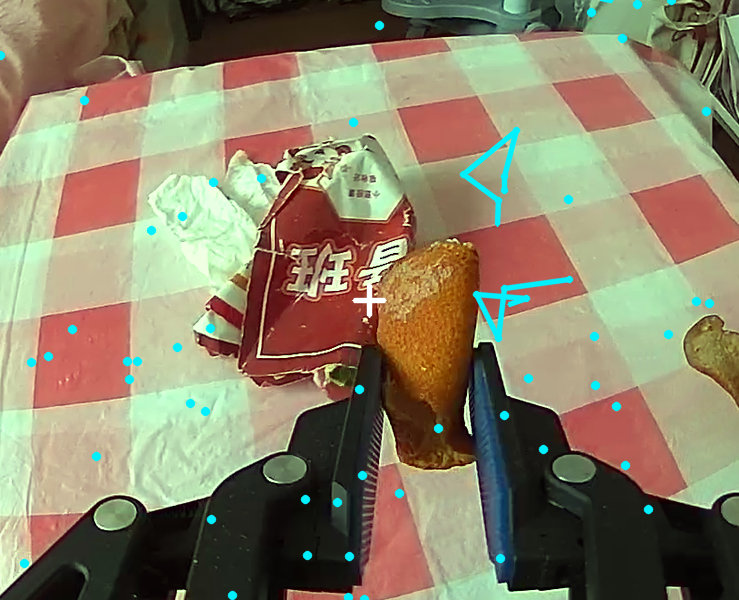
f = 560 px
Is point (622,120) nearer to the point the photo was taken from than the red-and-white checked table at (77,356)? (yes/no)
no
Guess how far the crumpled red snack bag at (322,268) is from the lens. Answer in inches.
about 10.3 inches
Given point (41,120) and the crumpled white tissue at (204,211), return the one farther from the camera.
point (41,120)
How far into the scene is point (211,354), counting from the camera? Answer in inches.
about 9.9 inches
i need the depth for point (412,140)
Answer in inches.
about 13.0 inches
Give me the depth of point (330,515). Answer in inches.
about 3.1 inches
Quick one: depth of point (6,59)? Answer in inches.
about 15.0 inches
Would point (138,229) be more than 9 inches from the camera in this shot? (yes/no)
yes
